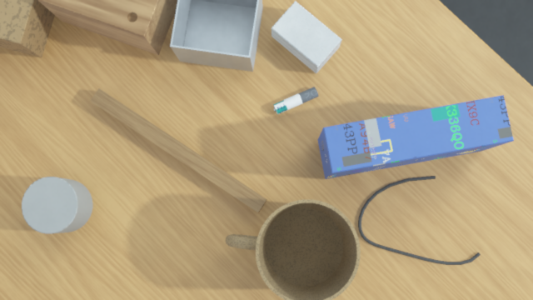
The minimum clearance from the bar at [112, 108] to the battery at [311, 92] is 3 inches.
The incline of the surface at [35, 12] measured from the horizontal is 90°.
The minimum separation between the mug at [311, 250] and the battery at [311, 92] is 4 inches.
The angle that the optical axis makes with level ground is 84°.
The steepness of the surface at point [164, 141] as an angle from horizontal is 0°.
